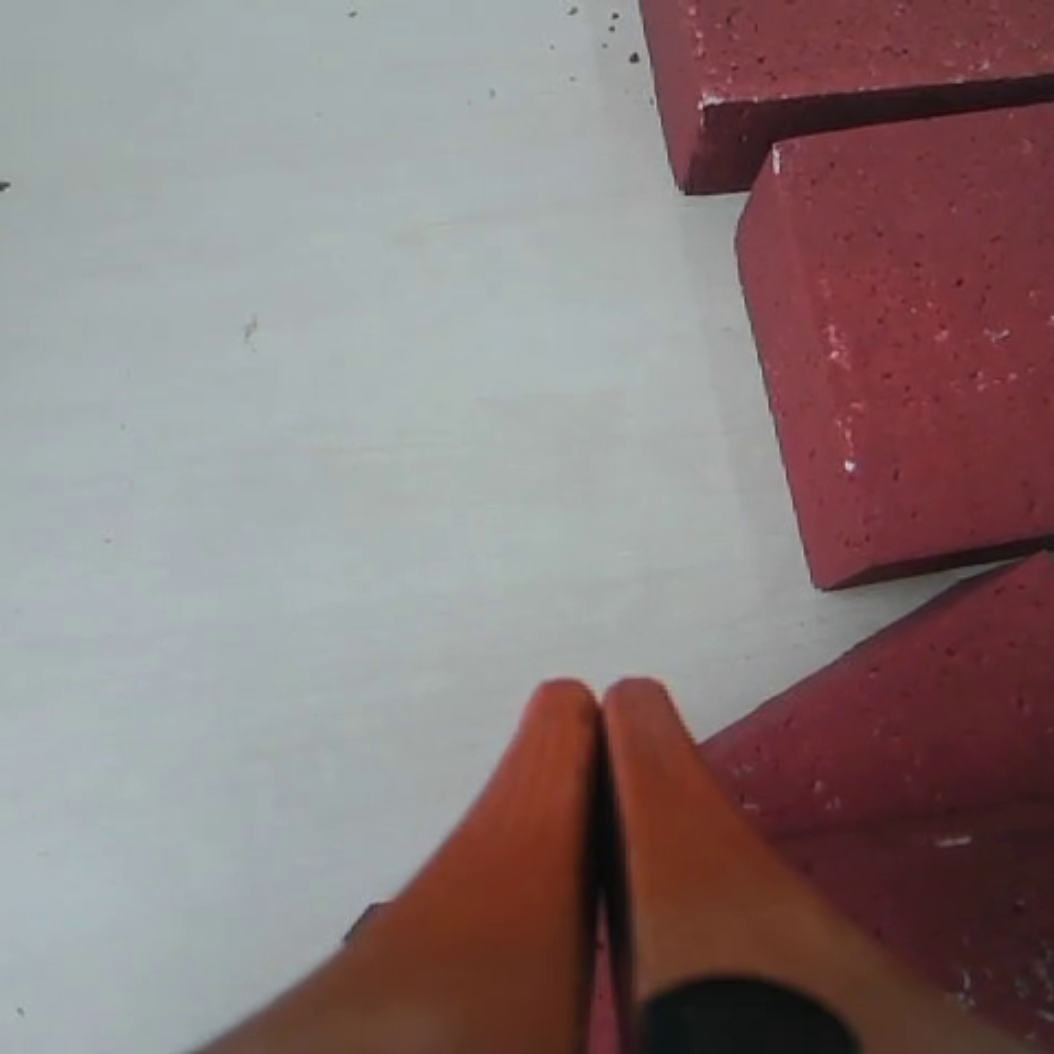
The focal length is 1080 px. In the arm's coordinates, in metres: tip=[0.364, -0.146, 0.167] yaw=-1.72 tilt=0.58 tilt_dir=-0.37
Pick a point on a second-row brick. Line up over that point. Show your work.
Second-row brick: pixel (1030, 332)
Going straight down, the gripper lands at: (499, 732)
Gap right in the picture ≈ 0.132 m
Gap up in the picture ≈ 0.103 m
Picture right, in the arm's axes = (cos(yaw), sin(yaw)) = (cos(-1.72), sin(-1.72)) = (-0.149, -0.989)
Picture up, in the arm's axes = (-sin(yaw), cos(yaw)) = (0.989, -0.149)
Move = gap right × picture right + gap up × picture up = 0.132 × (-0.149, -0.989) + 0.103 × (0.989, -0.149) = (0.082, -0.146) m
Goal = tip + move = (0.364, -0.146) + (0.082, -0.146) = (0.446, -0.292) m
Distance to move = √(0.082² + (-0.146)²) = 0.167 m
Lined up before the move (within 0.02 m)? 0.167 ≥ 0.02, so no
